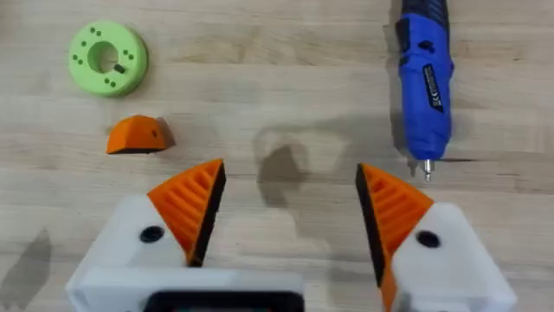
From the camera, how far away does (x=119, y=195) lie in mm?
392

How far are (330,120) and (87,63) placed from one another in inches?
11.51

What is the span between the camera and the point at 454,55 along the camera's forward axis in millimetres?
360

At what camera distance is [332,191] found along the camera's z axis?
371mm

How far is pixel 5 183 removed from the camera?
0.40m

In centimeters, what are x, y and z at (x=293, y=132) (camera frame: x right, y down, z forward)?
(1.5, -2.3, 37.4)

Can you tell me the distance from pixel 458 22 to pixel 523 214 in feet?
0.75

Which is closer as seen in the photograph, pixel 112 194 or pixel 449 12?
pixel 449 12

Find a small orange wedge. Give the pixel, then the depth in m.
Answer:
(135,135), 0.321 m

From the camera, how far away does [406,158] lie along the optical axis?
36.5 centimetres

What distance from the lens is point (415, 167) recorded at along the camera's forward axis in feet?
1.20

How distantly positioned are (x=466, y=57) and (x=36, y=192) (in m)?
0.54

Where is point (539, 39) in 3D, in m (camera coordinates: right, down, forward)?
(0.289, -0.125, 0.354)

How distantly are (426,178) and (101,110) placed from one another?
39.7cm

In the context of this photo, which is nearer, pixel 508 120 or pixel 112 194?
pixel 508 120

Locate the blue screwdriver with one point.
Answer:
(425,74)

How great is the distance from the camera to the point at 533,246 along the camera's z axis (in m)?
0.35

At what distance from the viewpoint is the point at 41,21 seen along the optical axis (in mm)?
397
